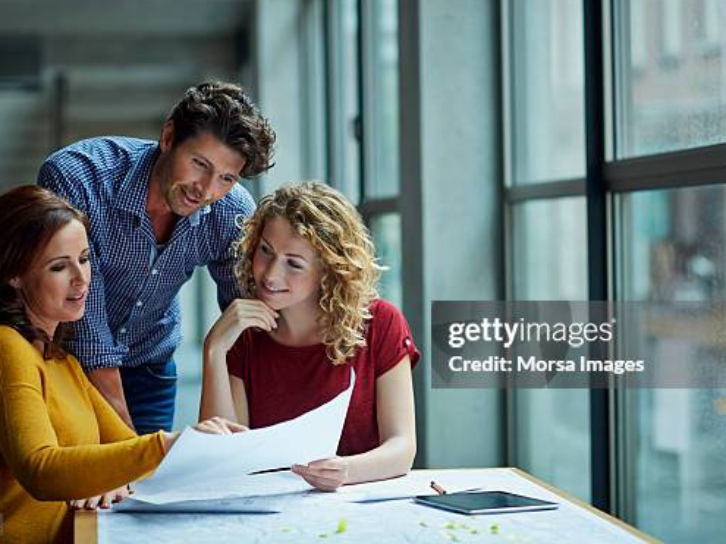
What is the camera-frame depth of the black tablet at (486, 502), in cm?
373.4
